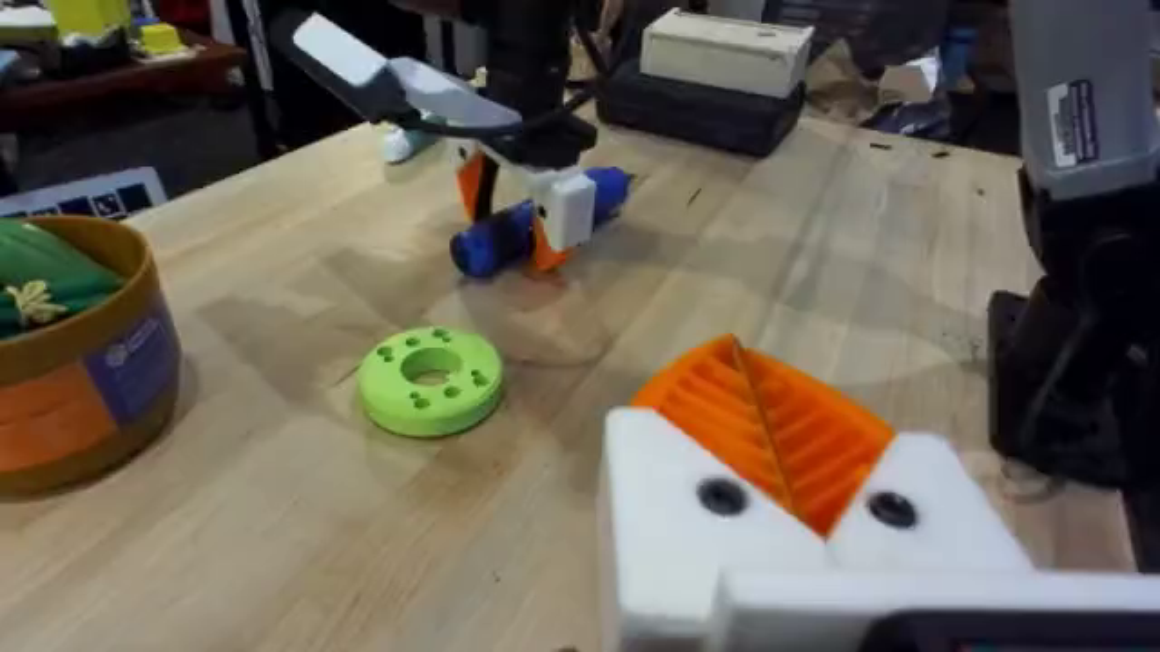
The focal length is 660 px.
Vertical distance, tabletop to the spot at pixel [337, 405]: 0.0 inches
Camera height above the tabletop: 11.2 inches
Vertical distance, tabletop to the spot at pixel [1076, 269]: 4.4 inches
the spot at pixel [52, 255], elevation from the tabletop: 3.5 inches
